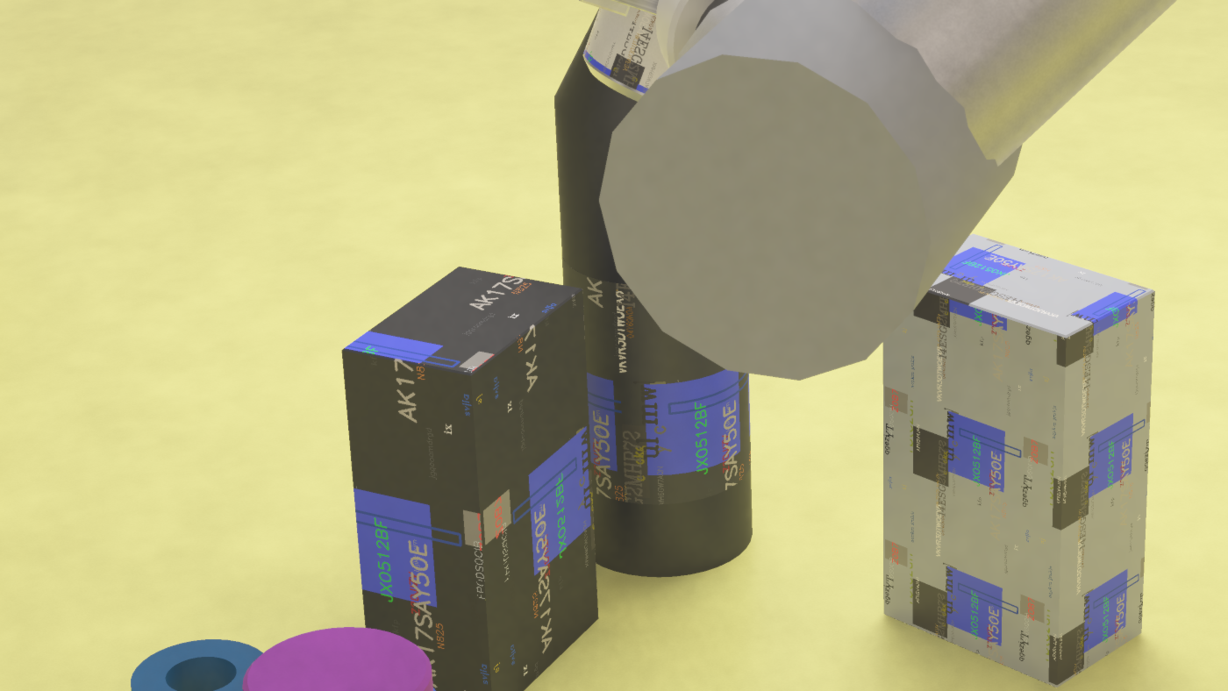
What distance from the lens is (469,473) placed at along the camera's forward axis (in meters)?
1.29

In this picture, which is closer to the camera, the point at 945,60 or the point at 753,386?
the point at 945,60

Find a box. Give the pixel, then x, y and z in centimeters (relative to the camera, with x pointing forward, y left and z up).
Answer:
[1019,459], at (131.8, -17.8, -5.0)

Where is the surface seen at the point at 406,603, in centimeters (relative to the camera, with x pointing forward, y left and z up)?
(134.0, 9.3, -11.5)

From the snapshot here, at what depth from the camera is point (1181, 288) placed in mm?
1743

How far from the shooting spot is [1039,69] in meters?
0.92

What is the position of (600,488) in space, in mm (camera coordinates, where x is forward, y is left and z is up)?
(1449, 7, -69)

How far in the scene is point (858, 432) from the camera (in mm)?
1590

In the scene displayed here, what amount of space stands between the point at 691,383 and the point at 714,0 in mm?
378

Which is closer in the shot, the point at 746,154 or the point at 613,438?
the point at 746,154

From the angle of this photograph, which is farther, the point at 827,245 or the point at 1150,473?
the point at 1150,473

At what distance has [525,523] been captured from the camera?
133.8 cm

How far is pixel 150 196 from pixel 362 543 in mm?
656

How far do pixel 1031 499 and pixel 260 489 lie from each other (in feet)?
1.43

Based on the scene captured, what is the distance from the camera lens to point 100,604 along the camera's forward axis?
1.45 m

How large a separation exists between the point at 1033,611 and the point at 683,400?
7.71 inches

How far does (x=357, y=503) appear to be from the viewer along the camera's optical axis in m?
1.33

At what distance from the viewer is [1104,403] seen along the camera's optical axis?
1.31 metres
